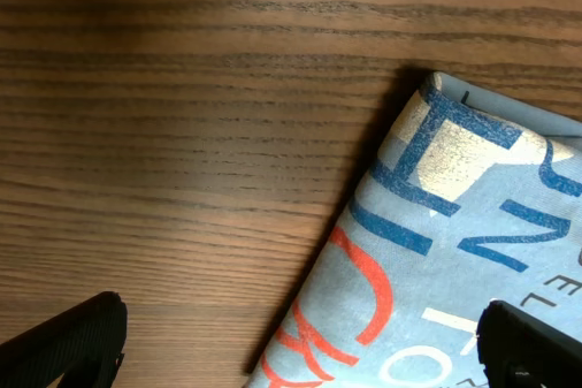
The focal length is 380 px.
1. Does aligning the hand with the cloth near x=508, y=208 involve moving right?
Yes
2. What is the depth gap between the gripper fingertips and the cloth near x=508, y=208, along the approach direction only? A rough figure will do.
2 in
